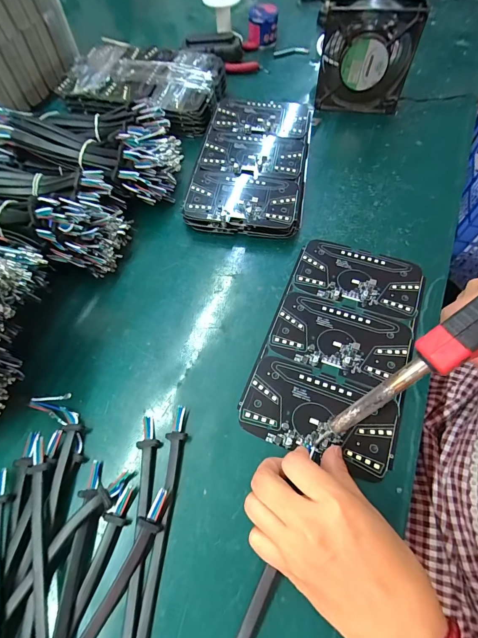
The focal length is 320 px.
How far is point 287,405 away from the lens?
0.965ft

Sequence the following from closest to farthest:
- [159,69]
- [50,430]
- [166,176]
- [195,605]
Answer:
1. [195,605]
2. [50,430]
3. [166,176]
4. [159,69]

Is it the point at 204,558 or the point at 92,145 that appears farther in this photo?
the point at 92,145

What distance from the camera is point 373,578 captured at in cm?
18.1

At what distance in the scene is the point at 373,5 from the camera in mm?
406

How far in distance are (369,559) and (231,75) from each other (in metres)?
0.658

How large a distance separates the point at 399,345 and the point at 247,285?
16.7cm

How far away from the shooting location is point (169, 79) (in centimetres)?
47.6

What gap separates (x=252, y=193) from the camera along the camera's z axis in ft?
1.280

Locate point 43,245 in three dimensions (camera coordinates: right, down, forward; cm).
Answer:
(-19.5, -7.3, 32.2)

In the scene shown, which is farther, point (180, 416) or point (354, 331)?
point (354, 331)

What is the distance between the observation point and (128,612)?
23.0 cm

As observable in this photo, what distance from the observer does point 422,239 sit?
37.7 cm

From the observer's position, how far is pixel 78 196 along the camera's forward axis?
357 mm

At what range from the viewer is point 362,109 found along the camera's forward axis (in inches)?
19.52

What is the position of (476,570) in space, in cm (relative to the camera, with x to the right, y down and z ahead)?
(22.9, 24.3, 30.9)

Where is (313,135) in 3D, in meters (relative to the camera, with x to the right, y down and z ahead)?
(0.109, -0.269, 0.475)

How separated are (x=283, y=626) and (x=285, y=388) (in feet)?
0.552

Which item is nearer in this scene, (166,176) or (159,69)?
(166,176)

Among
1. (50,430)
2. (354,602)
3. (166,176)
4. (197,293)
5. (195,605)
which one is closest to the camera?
(354,602)

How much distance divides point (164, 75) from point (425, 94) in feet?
1.312

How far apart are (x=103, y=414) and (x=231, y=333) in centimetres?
14.5

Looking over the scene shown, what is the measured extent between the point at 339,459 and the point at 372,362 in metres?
0.100
